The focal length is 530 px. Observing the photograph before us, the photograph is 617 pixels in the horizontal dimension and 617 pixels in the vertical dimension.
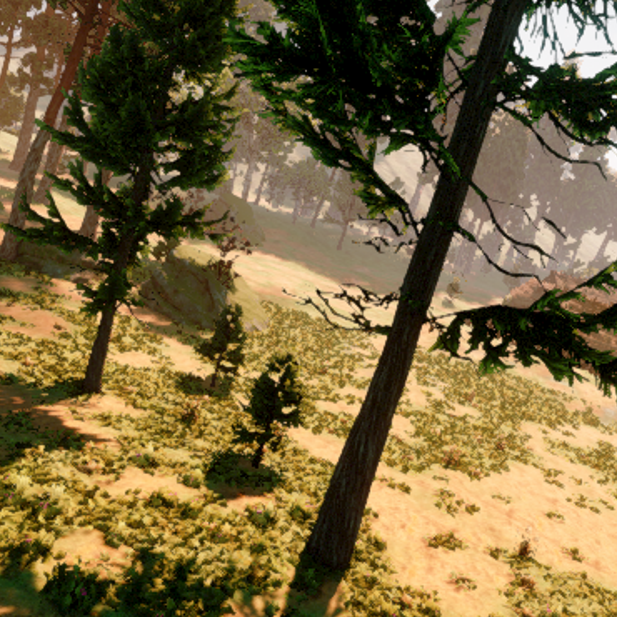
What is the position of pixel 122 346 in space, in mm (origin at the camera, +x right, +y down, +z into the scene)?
(-7669, 1521, 24462)

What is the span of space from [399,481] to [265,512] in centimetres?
660

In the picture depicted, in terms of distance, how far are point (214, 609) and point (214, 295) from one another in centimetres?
2379

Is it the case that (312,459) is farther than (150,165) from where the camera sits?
Yes

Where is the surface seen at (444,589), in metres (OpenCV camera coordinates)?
(3.26, 6.56, 12.53)

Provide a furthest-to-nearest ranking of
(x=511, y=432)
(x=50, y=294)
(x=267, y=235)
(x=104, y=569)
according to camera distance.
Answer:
1. (x=267, y=235)
2. (x=50, y=294)
3. (x=511, y=432)
4. (x=104, y=569)

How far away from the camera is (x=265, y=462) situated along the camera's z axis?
16.3 meters

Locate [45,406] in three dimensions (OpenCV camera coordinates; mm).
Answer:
(-6901, 2576, 15929)

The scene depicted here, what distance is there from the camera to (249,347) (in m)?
30.5

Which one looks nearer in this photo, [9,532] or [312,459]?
[9,532]

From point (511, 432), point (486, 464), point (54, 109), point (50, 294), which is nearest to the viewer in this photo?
point (486, 464)

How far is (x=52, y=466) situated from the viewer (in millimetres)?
12886

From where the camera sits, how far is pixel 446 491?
18.0 metres

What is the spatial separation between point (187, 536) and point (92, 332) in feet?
49.2

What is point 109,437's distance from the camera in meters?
15.2

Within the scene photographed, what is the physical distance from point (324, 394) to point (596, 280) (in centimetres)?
1801

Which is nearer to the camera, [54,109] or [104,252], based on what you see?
[104,252]

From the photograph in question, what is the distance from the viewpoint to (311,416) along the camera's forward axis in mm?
22346

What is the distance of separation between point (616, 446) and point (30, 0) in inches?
2488

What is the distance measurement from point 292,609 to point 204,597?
5.27 feet

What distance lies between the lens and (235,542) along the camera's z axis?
11808 mm

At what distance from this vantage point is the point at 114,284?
50.1 feet

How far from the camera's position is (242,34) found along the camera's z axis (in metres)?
8.07
